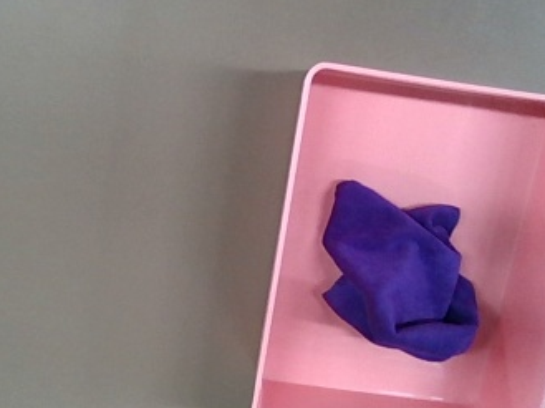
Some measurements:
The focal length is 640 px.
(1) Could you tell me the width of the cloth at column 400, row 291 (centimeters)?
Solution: 13.9cm
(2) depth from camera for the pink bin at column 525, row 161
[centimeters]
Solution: 57.5cm
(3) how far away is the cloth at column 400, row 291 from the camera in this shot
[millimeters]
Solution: 564mm
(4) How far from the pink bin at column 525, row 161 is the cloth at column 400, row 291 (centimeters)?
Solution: 16.4cm
